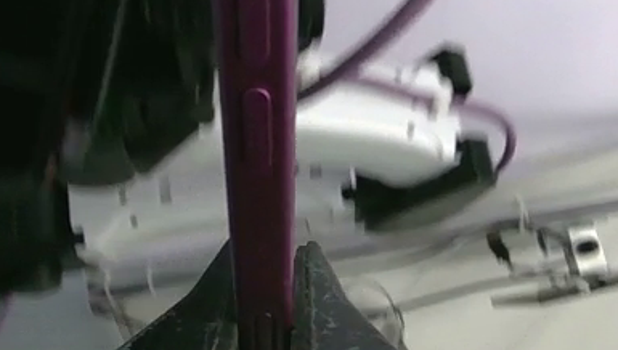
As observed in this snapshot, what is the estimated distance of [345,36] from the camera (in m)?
0.759

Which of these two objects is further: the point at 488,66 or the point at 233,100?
the point at 488,66

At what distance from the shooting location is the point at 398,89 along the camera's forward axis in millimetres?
389

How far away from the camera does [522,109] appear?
874mm

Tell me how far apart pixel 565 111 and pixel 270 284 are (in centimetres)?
86.5

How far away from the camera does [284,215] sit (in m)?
0.088

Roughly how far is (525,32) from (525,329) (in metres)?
0.578

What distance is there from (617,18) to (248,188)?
854 mm

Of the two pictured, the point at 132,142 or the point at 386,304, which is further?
the point at 386,304

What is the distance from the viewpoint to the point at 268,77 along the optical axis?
76 mm

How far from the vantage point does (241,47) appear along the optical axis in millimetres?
74

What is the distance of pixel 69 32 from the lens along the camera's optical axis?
138 millimetres

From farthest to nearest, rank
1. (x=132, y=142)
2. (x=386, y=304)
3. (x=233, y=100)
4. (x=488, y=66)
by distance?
(x=386, y=304)
(x=488, y=66)
(x=132, y=142)
(x=233, y=100)

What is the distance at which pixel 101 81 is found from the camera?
0.545 ft

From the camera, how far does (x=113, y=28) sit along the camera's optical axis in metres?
0.165

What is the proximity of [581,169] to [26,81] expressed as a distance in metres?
0.910

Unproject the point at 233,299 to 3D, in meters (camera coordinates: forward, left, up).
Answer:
(0.103, 0.011, -0.018)

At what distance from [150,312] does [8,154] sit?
2.629 feet

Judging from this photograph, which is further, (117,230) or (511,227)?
(511,227)

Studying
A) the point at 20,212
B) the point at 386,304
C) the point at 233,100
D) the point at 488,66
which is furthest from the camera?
the point at 386,304

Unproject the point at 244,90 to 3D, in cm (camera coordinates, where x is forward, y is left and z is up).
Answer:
(7.7, 0.7, 0.9)

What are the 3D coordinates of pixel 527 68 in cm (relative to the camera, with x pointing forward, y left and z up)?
(84.3, -26.6, 13.0)
